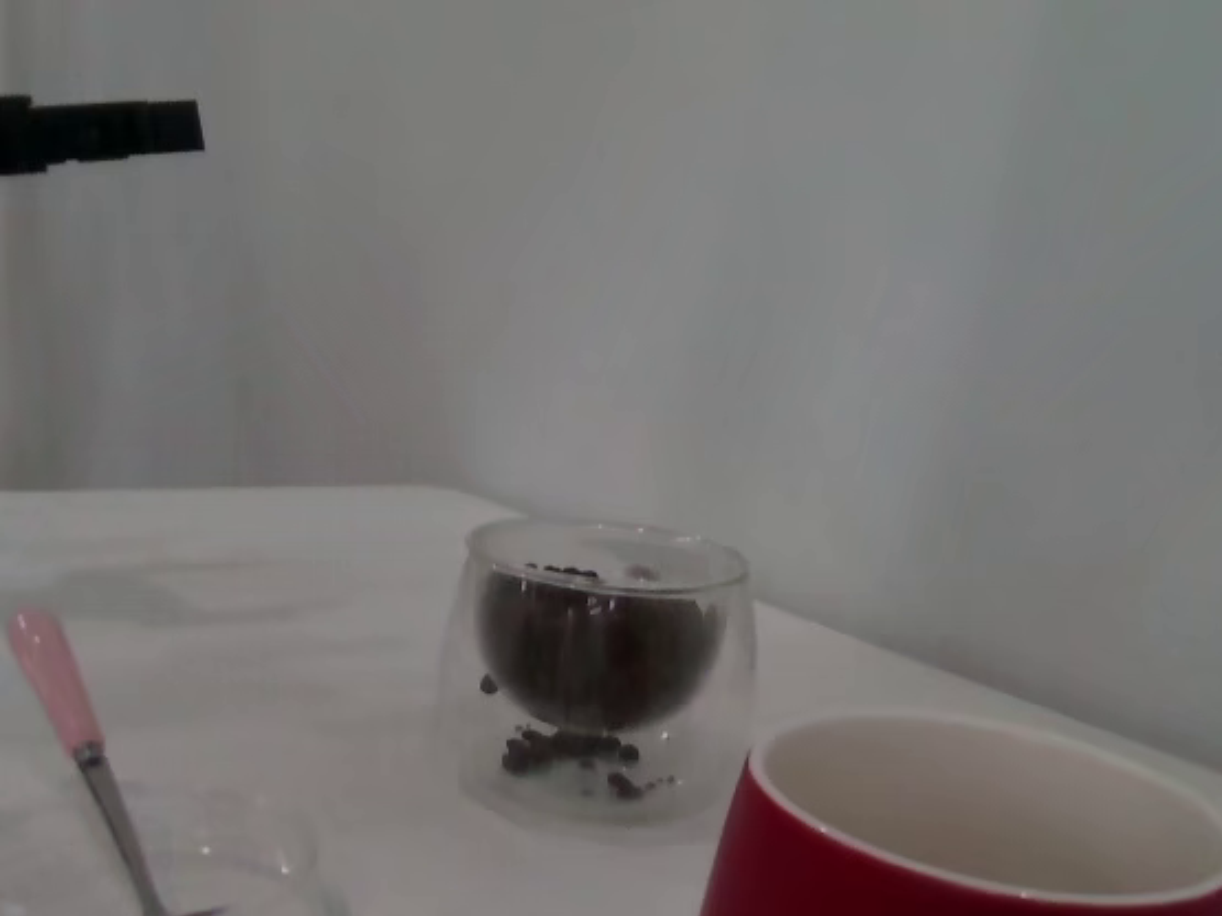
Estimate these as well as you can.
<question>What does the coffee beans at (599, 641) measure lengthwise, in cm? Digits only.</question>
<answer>6.6</answer>
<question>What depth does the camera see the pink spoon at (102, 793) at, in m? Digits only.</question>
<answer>0.337</answer>
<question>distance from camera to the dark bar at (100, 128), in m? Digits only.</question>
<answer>0.486</answer>
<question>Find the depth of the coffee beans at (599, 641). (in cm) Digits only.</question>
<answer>37.7</answer>
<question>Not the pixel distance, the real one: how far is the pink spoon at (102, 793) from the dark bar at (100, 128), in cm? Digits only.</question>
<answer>26.7</answer>
